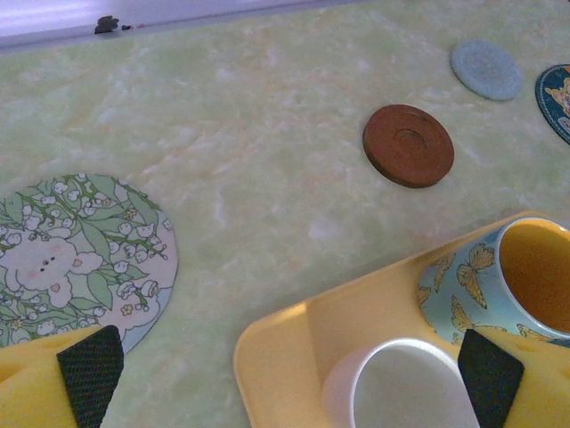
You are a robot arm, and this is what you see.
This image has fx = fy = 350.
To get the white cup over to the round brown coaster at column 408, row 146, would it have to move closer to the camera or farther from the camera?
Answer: farther
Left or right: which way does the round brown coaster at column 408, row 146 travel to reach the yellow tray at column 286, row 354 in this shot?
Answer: left
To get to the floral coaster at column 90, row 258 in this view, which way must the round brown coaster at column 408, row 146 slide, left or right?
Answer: left
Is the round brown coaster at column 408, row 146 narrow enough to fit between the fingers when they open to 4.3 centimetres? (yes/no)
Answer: No
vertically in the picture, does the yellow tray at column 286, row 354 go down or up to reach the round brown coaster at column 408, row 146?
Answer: up
